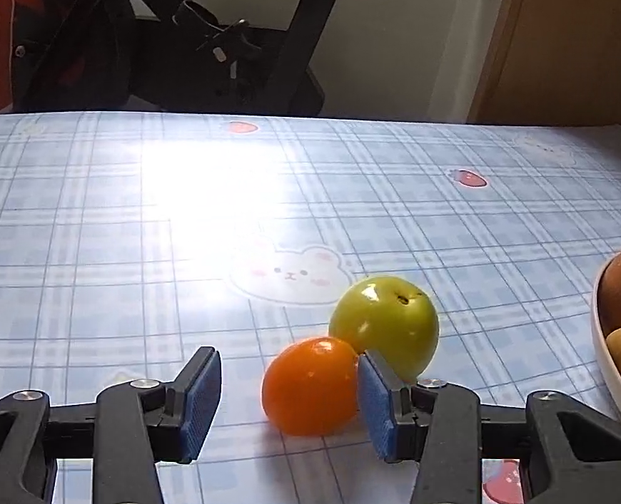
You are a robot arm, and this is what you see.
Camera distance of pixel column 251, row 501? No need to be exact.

Roughly 0.18 m

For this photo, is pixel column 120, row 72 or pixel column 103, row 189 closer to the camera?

Pixel column 103, row 189

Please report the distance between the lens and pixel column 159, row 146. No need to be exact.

Roughly 0.36 m

